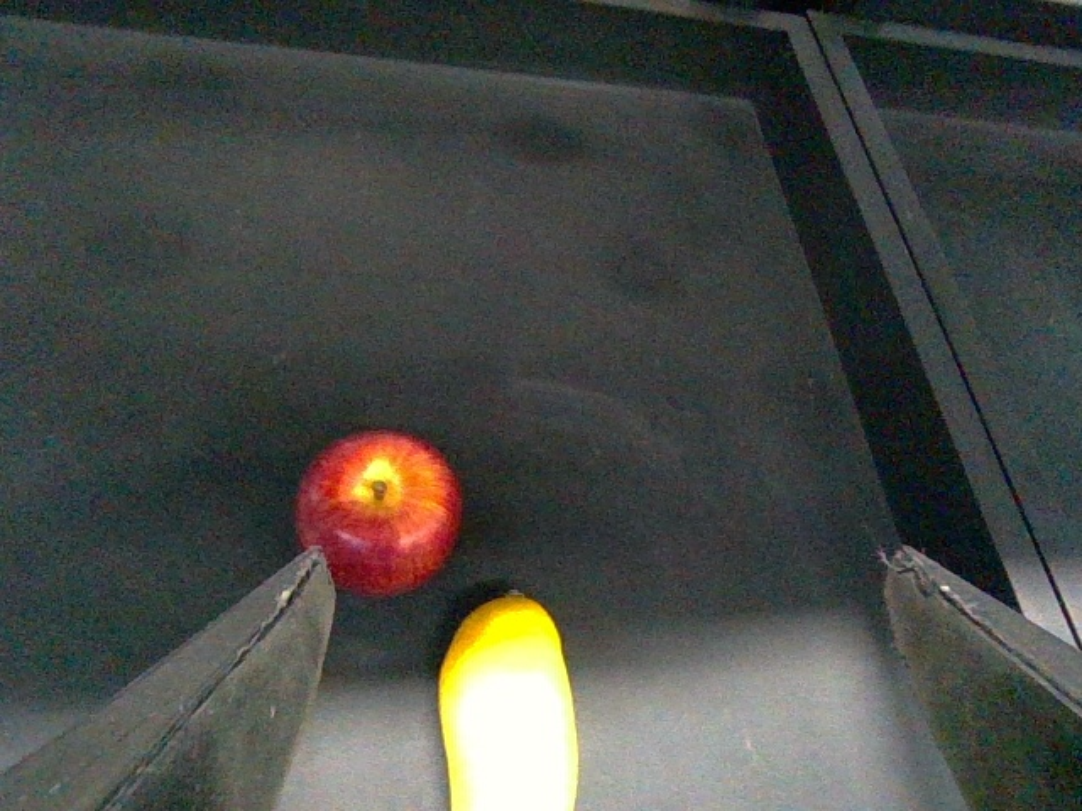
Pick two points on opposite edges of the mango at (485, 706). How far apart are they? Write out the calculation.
Actual size: about 5.9 cm
Opposite edges: (439, 711), (572, 698)
Size in pixels = sqrt((572 - 439)^2 + (711 - 698)^2) = 134 px
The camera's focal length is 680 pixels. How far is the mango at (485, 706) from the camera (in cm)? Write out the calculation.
Depth = focal length * actual size / size in pixels = 680 * 5.9 / 134 = 29.9 cm
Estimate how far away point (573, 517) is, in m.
0.384
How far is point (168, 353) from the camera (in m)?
0.394
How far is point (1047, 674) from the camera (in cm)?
7.1
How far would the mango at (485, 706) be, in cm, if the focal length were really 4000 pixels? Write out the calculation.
Depth = focal length * actual size / size in pixels = 4000 * 5.9 / 134 = 176.1 cm
